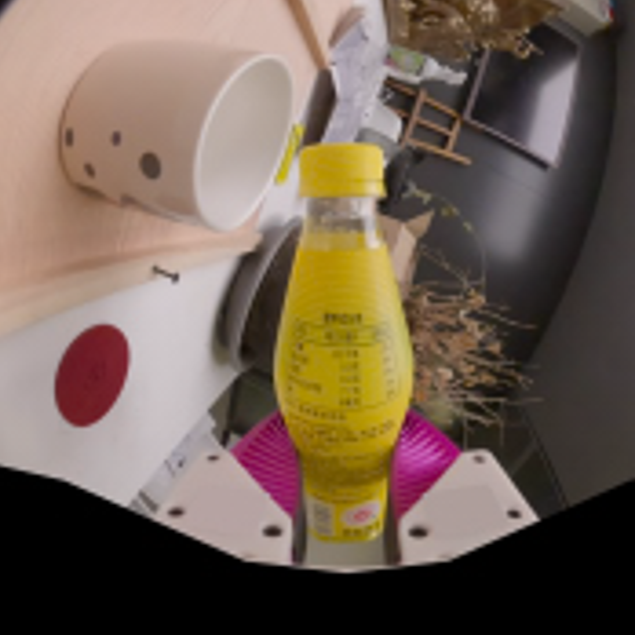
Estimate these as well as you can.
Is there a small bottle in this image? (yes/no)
yes
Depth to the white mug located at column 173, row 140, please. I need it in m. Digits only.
0.085
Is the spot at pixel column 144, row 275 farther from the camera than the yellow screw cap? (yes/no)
yes
